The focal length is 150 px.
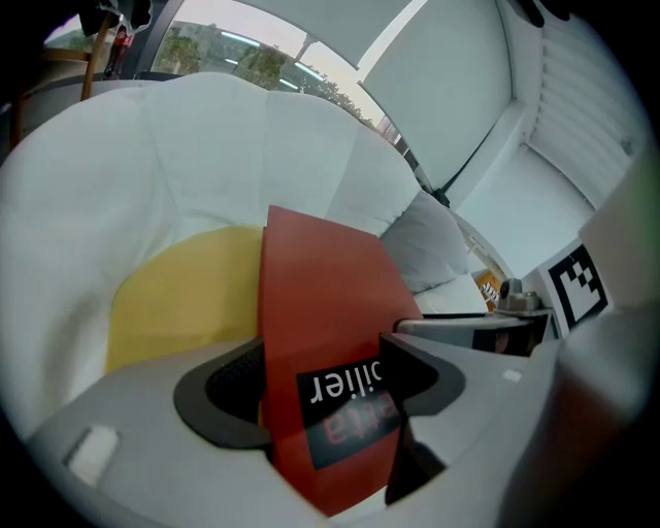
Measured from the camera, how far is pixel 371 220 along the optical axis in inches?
13.43

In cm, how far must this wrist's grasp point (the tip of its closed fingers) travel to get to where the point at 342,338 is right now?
0.9

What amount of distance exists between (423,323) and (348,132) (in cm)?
42.5

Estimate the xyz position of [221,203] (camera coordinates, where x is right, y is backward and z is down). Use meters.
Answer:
(-0.156, -0.202, -0.085)

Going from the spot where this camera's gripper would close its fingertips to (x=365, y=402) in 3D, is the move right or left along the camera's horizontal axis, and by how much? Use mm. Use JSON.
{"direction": "right", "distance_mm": 20}

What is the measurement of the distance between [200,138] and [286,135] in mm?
156

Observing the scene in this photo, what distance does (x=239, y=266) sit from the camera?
164 mm

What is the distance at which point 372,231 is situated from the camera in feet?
1.148

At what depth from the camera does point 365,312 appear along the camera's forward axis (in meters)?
0.129

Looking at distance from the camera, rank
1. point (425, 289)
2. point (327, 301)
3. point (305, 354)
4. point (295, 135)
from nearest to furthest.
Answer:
1. point (305, 354)
2. point (327, 301)
3. point (295, 135)
4. point (425, 289)

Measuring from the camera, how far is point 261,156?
0.233 metres

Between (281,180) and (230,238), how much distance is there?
14.8cm

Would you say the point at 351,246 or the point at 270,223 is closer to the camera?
the point at 270,223

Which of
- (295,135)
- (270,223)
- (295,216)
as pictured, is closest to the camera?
(270,223)

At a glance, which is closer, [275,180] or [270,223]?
[270,223]

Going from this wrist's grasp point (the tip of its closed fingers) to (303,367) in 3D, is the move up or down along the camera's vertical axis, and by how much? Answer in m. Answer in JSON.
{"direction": "down", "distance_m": 0.019}

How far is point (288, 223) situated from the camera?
156mm

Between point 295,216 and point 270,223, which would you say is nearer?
point 270,223

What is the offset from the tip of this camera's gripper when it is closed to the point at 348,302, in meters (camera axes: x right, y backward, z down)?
(0.012, -0.019, -0.017)

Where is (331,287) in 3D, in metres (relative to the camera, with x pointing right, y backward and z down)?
(0.006, -0.131, 0.023)

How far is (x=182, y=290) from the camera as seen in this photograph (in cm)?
11.2

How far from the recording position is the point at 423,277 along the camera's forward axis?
0.313m

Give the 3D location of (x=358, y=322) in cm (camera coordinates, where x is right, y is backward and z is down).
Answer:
(2.8, -12.2, 5.2)

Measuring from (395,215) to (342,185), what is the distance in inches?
5.75

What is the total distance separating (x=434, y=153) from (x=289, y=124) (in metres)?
1.375

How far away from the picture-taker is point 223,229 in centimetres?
19.7

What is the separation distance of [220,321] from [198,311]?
0.021 metres
